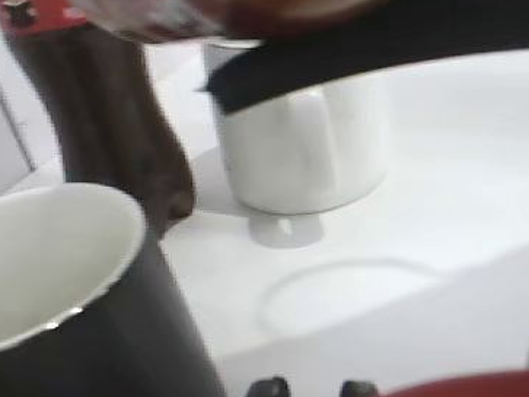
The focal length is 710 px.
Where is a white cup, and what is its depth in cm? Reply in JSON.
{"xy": [298, 133], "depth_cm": 31.7}
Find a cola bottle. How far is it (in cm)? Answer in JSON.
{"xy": [92, 73], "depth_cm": 31.3}
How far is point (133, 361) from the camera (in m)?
0.192
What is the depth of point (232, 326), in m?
0.293
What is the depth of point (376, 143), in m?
0.349
